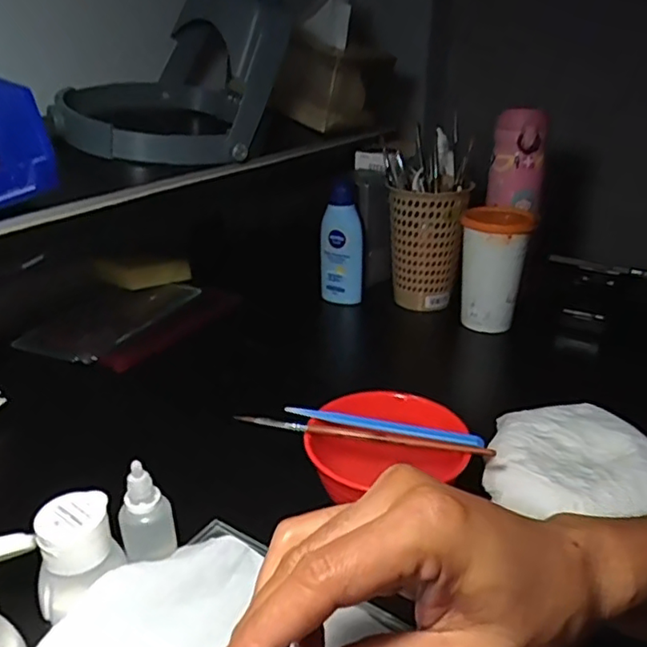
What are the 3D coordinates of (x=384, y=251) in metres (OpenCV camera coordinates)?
(0.077, -0.091, 0.760)

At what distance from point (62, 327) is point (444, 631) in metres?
0.59

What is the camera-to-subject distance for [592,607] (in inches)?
9.02

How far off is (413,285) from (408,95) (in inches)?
21.02

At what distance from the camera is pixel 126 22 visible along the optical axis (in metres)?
0.86

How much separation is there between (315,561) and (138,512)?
187 mm

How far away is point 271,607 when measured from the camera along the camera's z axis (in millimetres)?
200

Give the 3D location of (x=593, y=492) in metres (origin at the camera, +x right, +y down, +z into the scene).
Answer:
(0.170, 0.106, 0.381)

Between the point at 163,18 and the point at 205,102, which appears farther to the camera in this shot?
the point at 163,18

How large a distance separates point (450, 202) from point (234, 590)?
45.8 cm

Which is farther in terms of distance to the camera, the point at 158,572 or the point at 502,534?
the point at 158,572

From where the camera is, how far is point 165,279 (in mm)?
762

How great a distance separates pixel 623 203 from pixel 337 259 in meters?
0.37

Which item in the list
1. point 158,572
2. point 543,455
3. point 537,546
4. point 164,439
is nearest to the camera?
point 537,546

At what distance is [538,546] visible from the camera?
0.743ft

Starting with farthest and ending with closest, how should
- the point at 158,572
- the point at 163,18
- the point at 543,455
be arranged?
the point at 163,18 > the point at 543,455 > the point at 158,572

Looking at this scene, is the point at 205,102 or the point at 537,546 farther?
the point at 205,102

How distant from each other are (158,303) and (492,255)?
393mm

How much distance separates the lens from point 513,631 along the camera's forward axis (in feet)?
0.69

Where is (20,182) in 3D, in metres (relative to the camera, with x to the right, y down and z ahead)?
(-0.213, -0.099, 0.427)

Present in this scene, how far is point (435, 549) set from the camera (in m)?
0.20

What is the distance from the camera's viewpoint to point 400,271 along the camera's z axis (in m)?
0.70

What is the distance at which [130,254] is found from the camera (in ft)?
2.46
